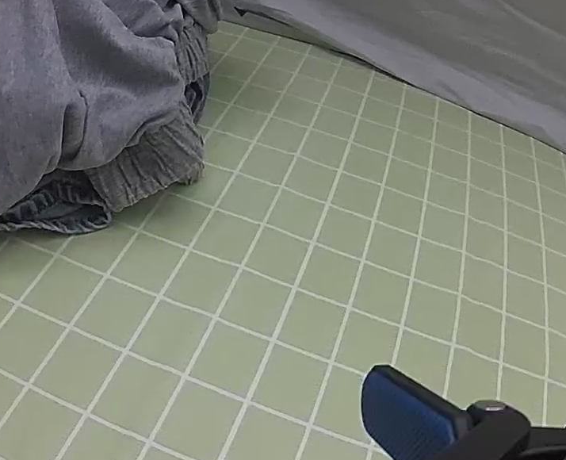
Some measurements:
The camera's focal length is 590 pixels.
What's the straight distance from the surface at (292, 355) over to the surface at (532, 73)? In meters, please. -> 0.424 meters
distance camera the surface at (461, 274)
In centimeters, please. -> 42.6 centimeters
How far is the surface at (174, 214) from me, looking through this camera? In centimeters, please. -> 41.2 centimeters
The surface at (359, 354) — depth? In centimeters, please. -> 35.8 centimeters
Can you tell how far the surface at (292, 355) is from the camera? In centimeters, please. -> 34.7 centimeters
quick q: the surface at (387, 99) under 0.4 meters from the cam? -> Nope
